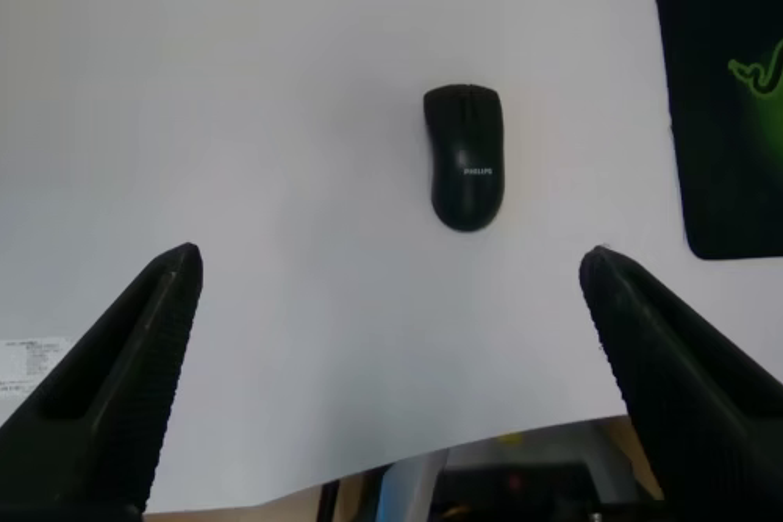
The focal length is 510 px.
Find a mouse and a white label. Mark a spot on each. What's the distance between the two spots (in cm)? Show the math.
Mouse: pixel (463, 133), depth ≈ 36.4 cm
White label: pixel (13, 363), depth ≈ 34.9 cm
Offset in the image plane ≈ 35.6 cm
Depth offset = 36.4 - 34.9 = 1.5 cm
Distance = √(offset in the image plane² + depth offset²) = √(35.6² + 1.5²) = 35.6 cm
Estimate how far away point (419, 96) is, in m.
0.399
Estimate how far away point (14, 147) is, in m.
0.367
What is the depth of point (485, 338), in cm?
38.1
